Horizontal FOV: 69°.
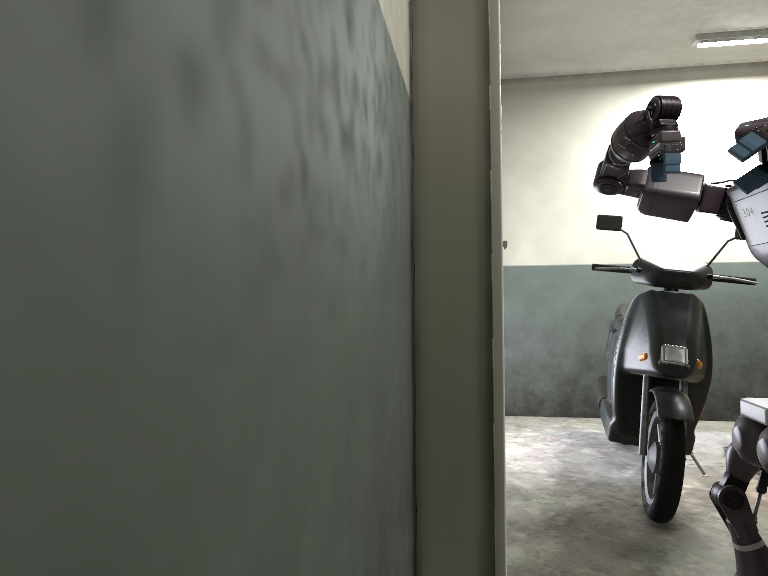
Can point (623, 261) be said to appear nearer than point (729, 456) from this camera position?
No

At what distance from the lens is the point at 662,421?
6.934ft

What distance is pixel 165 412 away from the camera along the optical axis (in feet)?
0.502

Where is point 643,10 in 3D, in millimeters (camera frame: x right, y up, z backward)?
(1544, 1651, -3331)

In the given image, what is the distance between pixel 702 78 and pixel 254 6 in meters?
4.792

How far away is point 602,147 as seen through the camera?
13.835 feet

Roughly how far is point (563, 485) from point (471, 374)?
219.0cm

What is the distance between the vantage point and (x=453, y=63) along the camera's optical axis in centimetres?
77.7

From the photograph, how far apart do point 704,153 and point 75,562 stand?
4774mm

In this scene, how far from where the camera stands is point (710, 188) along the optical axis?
171.3 centimetres

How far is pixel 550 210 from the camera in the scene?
4266mm

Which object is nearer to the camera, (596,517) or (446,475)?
(446,475)

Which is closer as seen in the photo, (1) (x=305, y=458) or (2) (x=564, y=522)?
(1) (x=305, y=458)

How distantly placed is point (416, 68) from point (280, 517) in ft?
2.246

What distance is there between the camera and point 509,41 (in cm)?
371.6

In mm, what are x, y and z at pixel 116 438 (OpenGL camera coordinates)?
(-63, -36, -132)

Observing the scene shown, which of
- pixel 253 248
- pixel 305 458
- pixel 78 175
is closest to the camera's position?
pixel 78 175

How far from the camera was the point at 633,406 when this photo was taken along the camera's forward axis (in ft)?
8.167

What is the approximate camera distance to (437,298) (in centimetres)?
77.3

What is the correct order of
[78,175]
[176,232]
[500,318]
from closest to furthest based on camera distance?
[78,175] → [176,232] → [500,318]

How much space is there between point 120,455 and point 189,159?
86 millimetres

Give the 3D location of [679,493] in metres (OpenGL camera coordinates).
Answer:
(1.066, -0.741, -2.019)

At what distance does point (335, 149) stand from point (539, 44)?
390.2 centimetres
